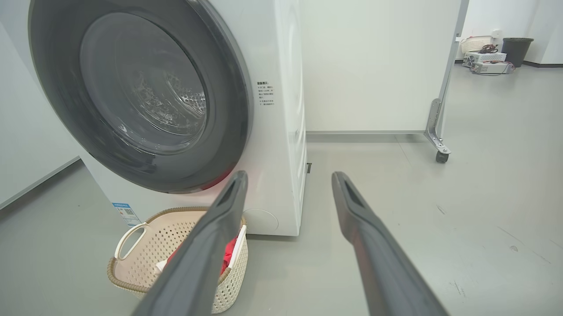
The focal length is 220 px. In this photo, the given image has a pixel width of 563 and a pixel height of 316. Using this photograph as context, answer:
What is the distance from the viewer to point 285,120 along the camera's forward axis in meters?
0.42

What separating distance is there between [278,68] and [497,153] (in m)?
1.03

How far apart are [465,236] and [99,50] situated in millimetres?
960

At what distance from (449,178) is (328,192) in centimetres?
44.0

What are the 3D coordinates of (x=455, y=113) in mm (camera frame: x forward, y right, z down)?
(1251, 1037, -379)

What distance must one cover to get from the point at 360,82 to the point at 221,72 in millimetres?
729

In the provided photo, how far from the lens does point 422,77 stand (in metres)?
0.85

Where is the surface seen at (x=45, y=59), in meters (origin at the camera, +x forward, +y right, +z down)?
(0.396, -0.463, -0.233)

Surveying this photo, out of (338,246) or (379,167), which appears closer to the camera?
(338,246)

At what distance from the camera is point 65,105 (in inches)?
17.76

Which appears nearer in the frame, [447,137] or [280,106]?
[280,106]

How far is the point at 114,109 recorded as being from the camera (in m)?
0.49

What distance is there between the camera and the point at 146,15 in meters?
0.33

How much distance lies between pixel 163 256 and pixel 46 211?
72.8 centimetres

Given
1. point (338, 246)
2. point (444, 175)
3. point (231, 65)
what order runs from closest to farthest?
point (231, 65), point (338, 246), point (444, 175)

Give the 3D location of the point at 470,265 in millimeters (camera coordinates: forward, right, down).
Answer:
(493, 447, 211)

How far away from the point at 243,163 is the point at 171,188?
0.18m

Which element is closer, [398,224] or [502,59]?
[398,224]

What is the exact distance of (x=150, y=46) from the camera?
401mm

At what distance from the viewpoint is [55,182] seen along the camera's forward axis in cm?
105.2

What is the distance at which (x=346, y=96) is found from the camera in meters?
0.94

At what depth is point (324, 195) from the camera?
0.77m

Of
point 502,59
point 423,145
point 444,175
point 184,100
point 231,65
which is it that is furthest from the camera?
point 502,59
